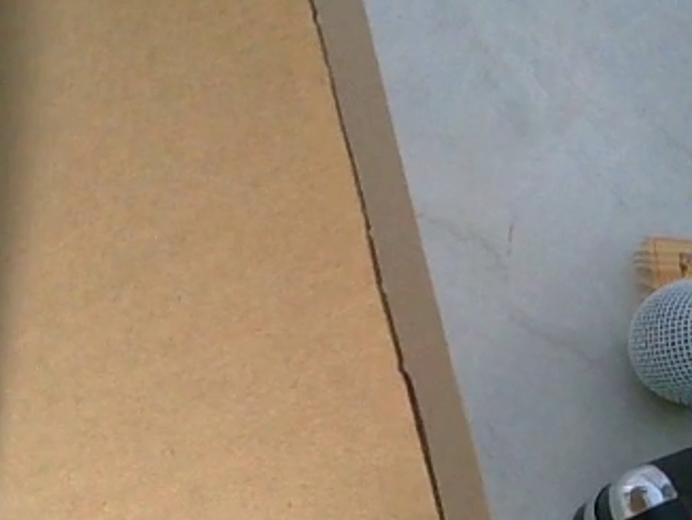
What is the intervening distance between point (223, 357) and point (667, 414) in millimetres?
231

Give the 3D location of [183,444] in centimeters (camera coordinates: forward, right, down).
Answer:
(16.7, -3.3, 3.8)

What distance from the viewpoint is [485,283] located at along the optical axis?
0.36m

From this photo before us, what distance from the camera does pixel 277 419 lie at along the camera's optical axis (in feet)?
0.52

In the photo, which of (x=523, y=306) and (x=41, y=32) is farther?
(x=523, y=306)

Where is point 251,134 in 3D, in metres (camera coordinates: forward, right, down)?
(0.173, -0.019, -0.025)

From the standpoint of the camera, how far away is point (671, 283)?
0.32 meters

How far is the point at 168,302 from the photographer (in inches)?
6.89

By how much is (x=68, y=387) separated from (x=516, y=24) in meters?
0.33

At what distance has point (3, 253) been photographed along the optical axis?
20.1 cm

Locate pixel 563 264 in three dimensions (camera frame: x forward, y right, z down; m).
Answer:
(0.366, 0.095, 0.002)

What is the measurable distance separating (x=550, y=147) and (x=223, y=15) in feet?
0.82

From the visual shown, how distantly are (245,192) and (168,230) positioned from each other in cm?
2.0

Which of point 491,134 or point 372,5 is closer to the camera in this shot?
point 491,134

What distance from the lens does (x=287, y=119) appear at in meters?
0.17

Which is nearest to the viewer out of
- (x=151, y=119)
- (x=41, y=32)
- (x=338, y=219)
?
(x=338, y=219)

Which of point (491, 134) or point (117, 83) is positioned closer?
point (117, 83)

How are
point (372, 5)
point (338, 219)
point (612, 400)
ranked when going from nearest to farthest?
point (338, 219) < point (612, 400) < point (372, 5)

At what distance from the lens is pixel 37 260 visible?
19.5 centimetres

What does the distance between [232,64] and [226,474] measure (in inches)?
3.29

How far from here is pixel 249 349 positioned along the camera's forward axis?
164 millimetres

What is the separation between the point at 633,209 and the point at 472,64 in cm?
10.7

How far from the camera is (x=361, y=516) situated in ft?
0.47
